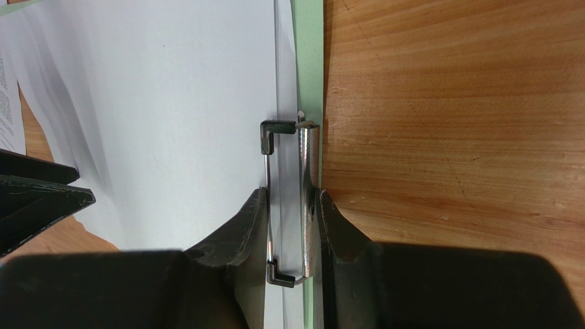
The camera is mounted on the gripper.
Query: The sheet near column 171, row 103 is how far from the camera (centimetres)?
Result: 18.3
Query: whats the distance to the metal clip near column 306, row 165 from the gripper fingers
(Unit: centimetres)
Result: 2.1
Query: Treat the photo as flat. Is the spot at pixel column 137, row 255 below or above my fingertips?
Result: below
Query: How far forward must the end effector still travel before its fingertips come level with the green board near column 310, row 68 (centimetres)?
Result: 3.4
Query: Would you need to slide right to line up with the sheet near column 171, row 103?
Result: no
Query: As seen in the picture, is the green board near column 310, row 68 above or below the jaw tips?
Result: above
